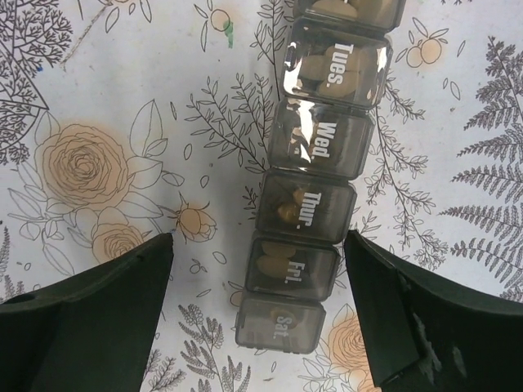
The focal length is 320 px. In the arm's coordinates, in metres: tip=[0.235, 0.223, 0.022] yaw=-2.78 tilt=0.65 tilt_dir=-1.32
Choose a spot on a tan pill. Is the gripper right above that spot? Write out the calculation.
Tan pill: pixel (273, 249)
Where the gripper would land: (258, 240)
Gap right in the image: about 0.004 m
Gap up in the image: about 0.000 m
Image right, in the arm's axes = (cos(yaw), sin(yaw)) = (cos(-2.78), sin(-2.78)) = (-0.935, -0.354)
Image up, in the arm's axes = (-sin(yaw), cos(yaw)) = (0.354, -0.935)
Move = gap right * image right + gap up * image up = 0.004 * (-0.935, -0.354) + 0.000 * (0.354, -0.935) = (-0.004, -0.001) m
New position = tip + move = (0.235, 0.223) + (-0.004, -0.001) = (0.231, 0.222) m
Length of the move = sqrt((-0.004)^2 + (-0.001)^2) = 0.004 m
Lined up (within 0.02 m)? 0.004 < 0.02, so yes
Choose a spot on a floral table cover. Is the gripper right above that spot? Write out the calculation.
Floral table cover: pixel (136, 102)
Where the gripper would land: (258, 240)
Gap right in the image: about -0.054 m
Gap up in the image: about 0.062 m
Image right, in the arm's axes = (cos(yaw), sin(yaw)) = (cos(-2.78), sin(-2.78)) = (-0.935, -0.354)
Image up, in the arm's axes = (-sin(yaw), cos(yaw)) = (0.354, -0.935)
Move = gap right * image right + gap up * image up = -0.054 * (-0.935, -0.354) + 0.062 * (0.354, -0.935) = (0.072, -0.039) m
New position = tip + move = (0.235, 0.223) + (0.072, -0.039) = (0.307, 0.184) m
Length of the move = sqrt(0.072^2 + (-0.039)^2) = 0.082 m
Lined up (within 0.02 m)? 0.082 >= 0.02, so no
